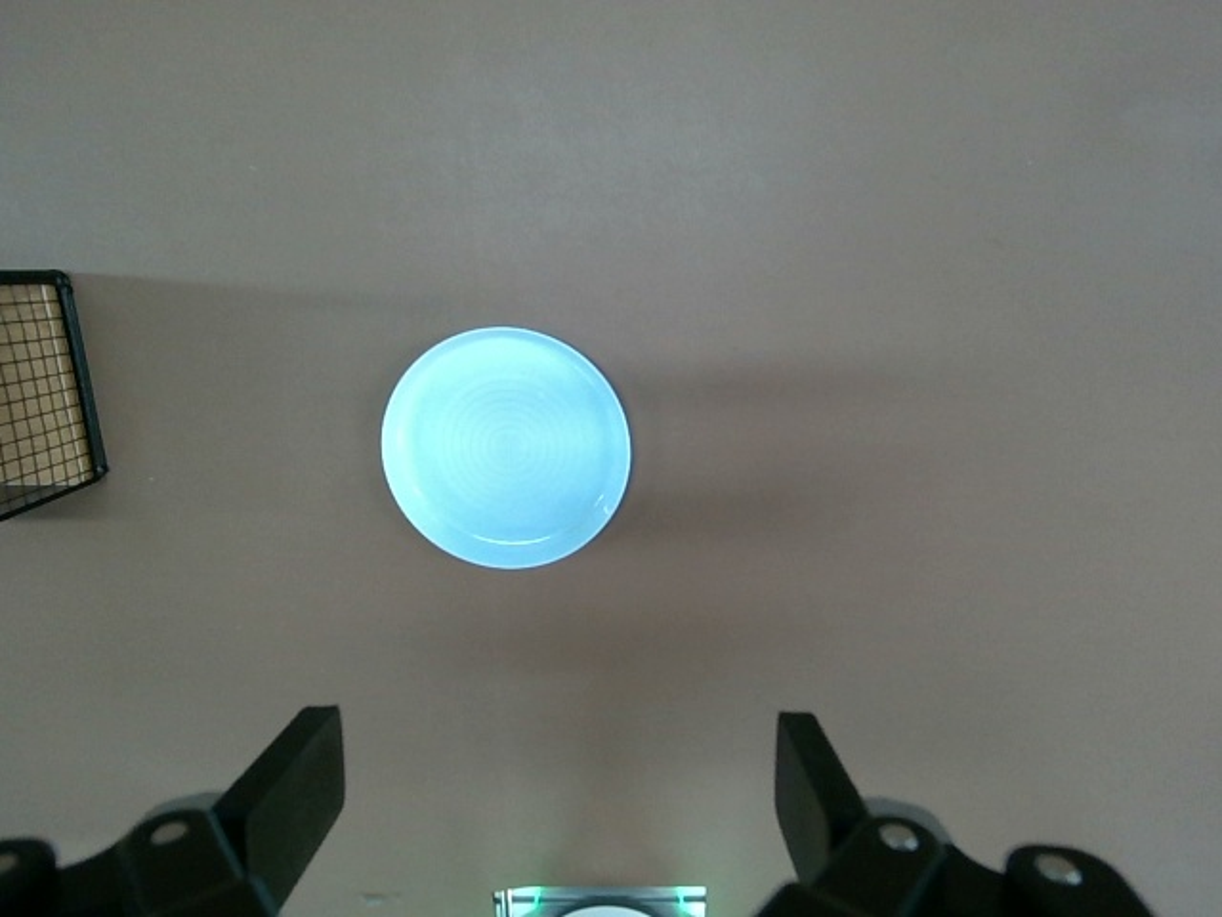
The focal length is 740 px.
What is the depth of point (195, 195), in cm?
51.9
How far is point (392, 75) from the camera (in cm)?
49.5
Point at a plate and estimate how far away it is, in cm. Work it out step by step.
Location: (506, 444)
Edges: (417, 359), (594, 536)
Size in the image = sqrt((594 - 417)**2 + (536 - 359)**2) = 250 px
Actual size ~ 18.6 cm
Depth = focal length * actual size / size in the image = 740 * 18.6 / 250 = 55.1 cm
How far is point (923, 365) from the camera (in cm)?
53.9
